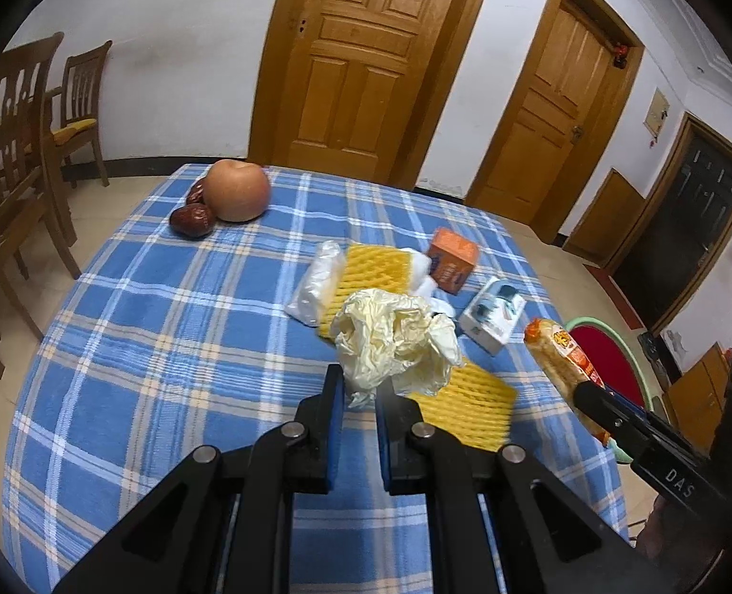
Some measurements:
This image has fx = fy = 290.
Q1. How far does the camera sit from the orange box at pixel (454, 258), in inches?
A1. 10.6 inches

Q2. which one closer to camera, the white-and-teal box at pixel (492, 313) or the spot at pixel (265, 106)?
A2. the white-and-teal box at pixel (492, 313)

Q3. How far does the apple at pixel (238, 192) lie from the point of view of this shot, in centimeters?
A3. 25.5 centimeters

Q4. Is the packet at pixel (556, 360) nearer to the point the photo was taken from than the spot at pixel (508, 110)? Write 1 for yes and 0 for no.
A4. 1

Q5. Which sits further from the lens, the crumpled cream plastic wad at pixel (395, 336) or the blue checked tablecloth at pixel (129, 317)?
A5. the blue checked tablecloth

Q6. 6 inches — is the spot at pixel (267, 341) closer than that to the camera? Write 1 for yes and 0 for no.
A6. 0

